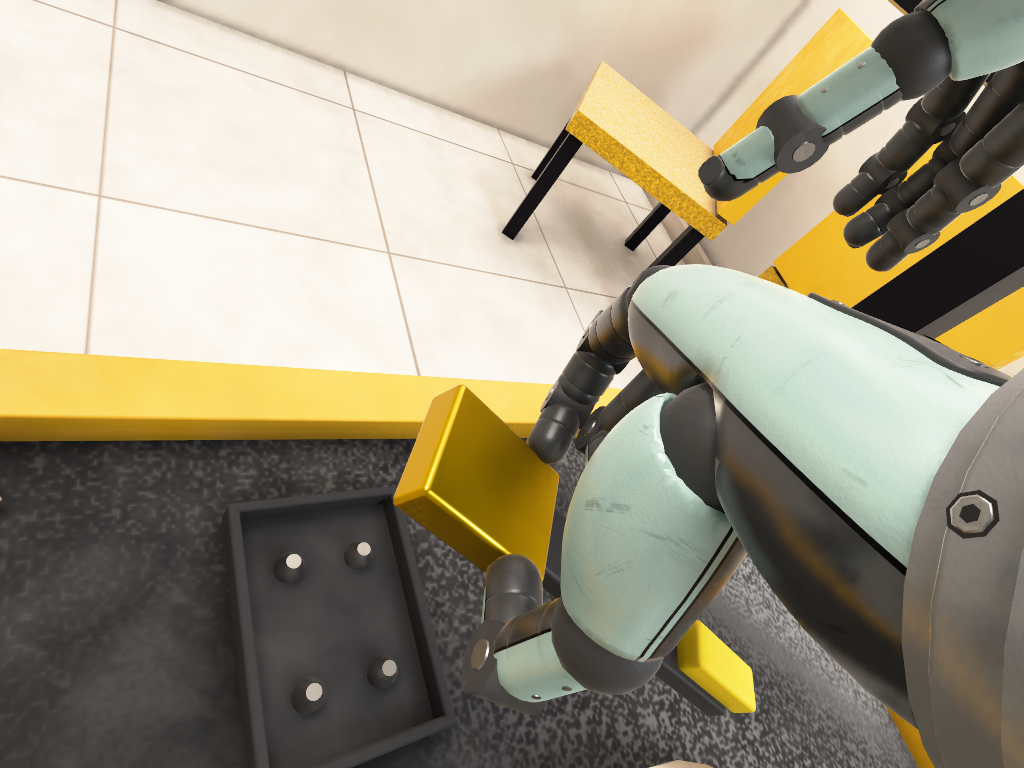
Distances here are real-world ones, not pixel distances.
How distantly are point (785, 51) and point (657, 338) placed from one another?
2584 millimetres

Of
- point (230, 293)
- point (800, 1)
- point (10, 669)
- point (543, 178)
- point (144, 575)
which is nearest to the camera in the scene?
point (10, 669)

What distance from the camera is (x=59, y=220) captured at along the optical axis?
102.7 cm

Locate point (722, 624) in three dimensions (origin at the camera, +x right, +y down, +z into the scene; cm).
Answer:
(17.7, 20.2, 47.4)

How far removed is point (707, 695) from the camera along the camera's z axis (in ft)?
0.728

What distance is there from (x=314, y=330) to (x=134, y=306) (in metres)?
0.316

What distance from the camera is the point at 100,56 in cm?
130.1

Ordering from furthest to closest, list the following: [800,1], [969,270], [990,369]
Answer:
1. [800,1]
2. [969,270]
3. [990,369]

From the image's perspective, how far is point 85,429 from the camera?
0.965 feet

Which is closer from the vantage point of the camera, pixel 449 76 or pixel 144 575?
pixel 144 575

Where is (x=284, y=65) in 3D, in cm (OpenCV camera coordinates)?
(-67.1, -93.9, 166.4)

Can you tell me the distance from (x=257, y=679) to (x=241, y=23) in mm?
1912

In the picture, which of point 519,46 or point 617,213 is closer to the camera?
point 519,46

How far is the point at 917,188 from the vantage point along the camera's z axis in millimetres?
246

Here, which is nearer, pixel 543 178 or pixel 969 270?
pixel 969 270

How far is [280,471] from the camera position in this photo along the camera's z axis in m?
0.349

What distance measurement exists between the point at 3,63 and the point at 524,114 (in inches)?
59.74

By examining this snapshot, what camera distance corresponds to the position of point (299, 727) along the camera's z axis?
27.9 cm

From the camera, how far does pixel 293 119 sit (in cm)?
154.5

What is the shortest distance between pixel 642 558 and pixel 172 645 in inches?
10.98

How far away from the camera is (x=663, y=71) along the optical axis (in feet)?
7.084

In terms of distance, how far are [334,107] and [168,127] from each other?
1.714 feet

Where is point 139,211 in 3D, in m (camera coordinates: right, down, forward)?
(-0.743, -0.344, 1.126)
